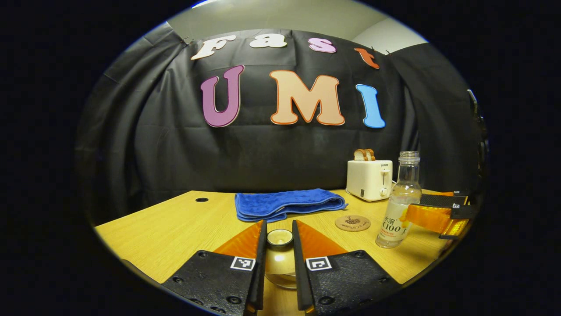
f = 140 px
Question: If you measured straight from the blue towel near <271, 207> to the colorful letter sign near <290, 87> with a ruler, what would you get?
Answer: Approximately 55.3 cm.

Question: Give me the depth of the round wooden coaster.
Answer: I'd say 27.1 cm.

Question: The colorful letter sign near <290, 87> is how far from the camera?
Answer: Roughly 54.8 cm.

